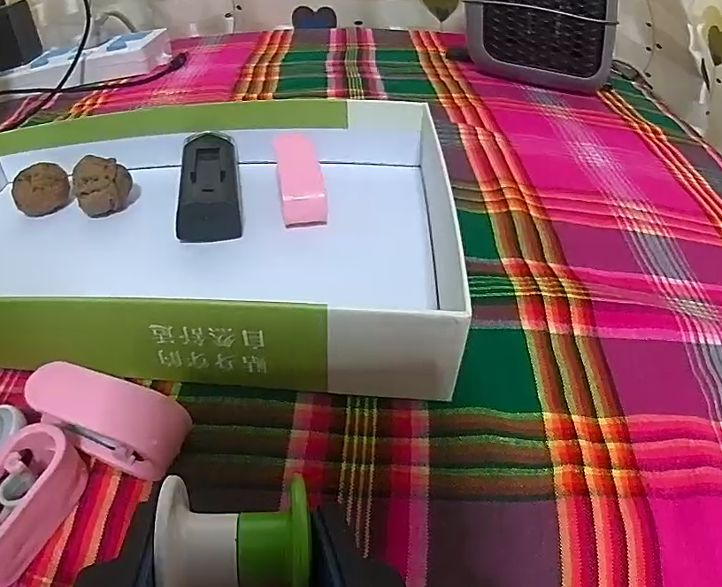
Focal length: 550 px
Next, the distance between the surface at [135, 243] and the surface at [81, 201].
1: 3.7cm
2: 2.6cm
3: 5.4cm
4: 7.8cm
1
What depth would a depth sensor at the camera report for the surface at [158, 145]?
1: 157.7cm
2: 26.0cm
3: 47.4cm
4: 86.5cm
2
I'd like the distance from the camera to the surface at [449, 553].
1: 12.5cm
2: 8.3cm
1
